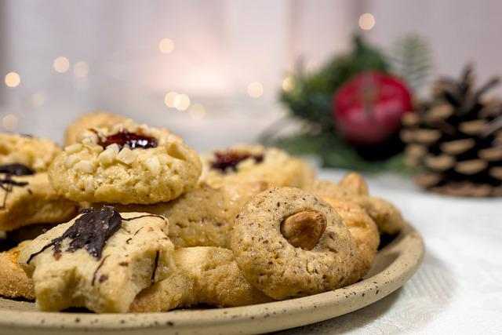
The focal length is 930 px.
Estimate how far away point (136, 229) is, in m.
0.364
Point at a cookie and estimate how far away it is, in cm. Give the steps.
Location: (99, 260)
Edges: (28, 275), (169, 242)
Size in pixels = sqrt((169 - 28)^2 + (275 - 242)^2) = 145 px
Physical size ≈ 5.5 cm
Depth = focal length * physical size / size in pixels = 930 * 5.5 / 145 = 35.3 cm
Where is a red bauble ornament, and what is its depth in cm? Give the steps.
Location: (371, 107)
Edges: (339, 129), (405, 84)
Size in pixels = sqrt((405 - 339)^2 + (129 - 84)^2) = 80 px
Physical size ≈ 5.1 cm
Depth = focal length * physical size / size in pixels = 930 * 5.1 / 80 = 59.3 cm
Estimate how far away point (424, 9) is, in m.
0.783
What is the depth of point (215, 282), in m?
0.367
